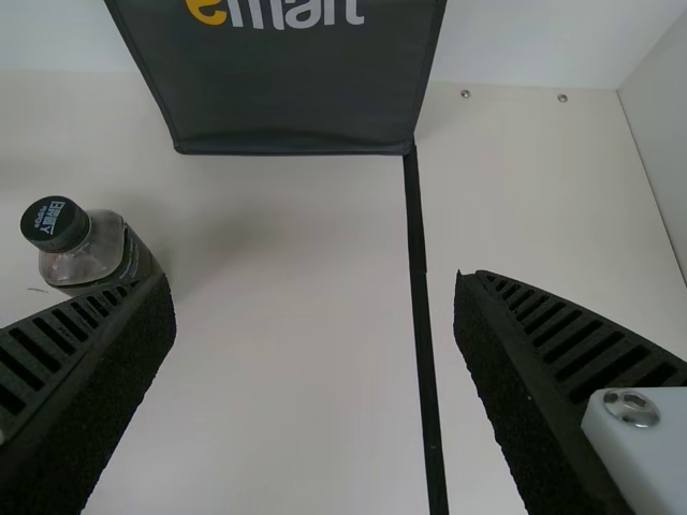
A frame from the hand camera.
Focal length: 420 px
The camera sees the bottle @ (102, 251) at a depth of 33 cm.
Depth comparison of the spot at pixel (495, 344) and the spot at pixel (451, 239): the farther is the spot at pixel (451, 239).
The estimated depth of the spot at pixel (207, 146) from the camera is 51 cm.
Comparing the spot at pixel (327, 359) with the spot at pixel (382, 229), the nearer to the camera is the spot at pixel (327, 359).
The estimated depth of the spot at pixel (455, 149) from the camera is 55 cm.
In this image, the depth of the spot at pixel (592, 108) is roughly 59 cm.
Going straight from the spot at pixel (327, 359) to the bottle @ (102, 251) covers 23 cm.
